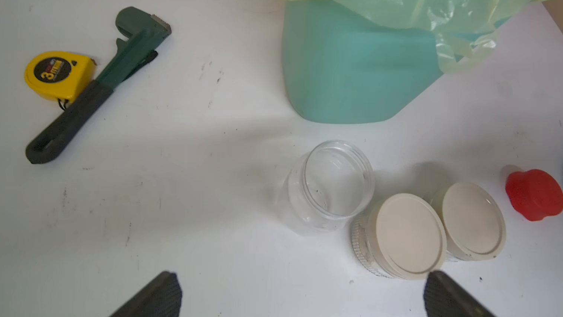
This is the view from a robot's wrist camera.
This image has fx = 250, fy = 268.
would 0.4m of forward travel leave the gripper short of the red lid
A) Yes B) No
B
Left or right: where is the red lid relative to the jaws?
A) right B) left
A
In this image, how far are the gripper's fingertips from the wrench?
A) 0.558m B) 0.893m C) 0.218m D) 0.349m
D
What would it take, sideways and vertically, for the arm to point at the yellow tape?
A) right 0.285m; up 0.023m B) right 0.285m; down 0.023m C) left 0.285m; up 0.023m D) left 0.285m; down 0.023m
C
